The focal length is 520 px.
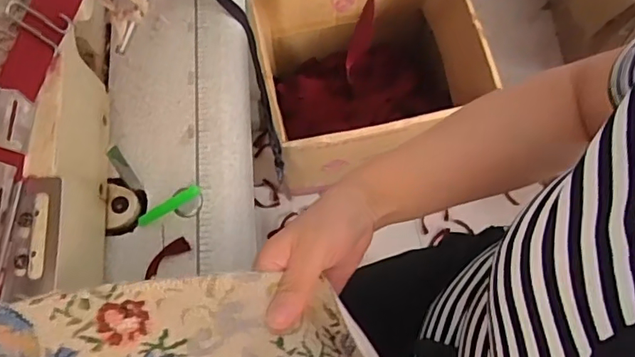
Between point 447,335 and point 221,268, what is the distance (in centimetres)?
20.5

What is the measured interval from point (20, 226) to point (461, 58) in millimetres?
947

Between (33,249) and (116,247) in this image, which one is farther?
(116,247)

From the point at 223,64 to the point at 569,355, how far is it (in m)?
0.351

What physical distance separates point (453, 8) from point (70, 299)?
0.914 m

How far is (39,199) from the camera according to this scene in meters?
0.317

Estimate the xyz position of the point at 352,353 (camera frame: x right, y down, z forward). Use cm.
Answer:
(2.4, 11.8, 35.7)

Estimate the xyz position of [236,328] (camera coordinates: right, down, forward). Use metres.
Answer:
(-0.050, 0.093, 0.325)

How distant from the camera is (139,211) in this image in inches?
16.41

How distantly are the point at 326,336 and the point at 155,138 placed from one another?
217 millimetres

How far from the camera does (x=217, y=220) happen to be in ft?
1.377

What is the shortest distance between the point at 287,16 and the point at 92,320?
0.803 meters

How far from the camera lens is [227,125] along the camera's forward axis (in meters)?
0.447

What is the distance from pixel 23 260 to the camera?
30.7cm

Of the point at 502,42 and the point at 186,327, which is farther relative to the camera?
the point at 502,42

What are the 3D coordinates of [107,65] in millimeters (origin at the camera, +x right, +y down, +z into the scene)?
(-187, -101, 455)

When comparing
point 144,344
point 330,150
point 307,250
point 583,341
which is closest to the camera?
point 583,341

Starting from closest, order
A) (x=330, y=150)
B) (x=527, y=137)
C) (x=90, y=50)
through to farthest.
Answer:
(x=527, y=137) < (x=90, y=50) < (x=330, y=150)

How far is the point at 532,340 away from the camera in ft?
0.846

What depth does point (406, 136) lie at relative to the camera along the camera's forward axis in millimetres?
884

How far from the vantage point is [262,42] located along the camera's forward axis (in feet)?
3.390

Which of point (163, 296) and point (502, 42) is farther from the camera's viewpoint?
point (502, 42)

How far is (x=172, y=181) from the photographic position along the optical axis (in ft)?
1.392
